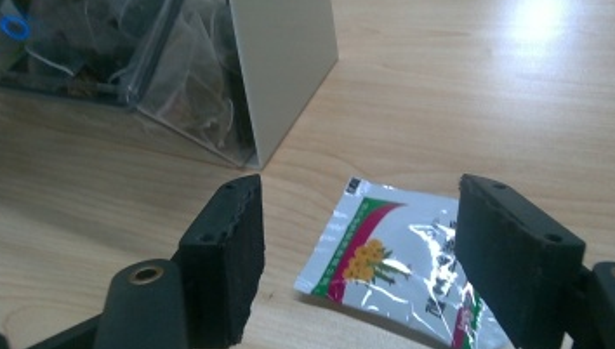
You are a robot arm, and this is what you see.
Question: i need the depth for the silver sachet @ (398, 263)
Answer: 157 millimeters

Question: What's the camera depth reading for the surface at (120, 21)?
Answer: 218 millimeters

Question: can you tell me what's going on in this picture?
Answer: two black gripper fingers are positioned around a shiny silver packet with a magenta and green design, with an open container holding clear plastic bags behind it.

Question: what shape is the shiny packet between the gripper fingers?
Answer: flat and rectangular

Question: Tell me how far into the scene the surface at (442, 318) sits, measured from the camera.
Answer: 140 millimeters

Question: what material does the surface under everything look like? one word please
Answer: wood

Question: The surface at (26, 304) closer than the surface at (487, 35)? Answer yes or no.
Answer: yes

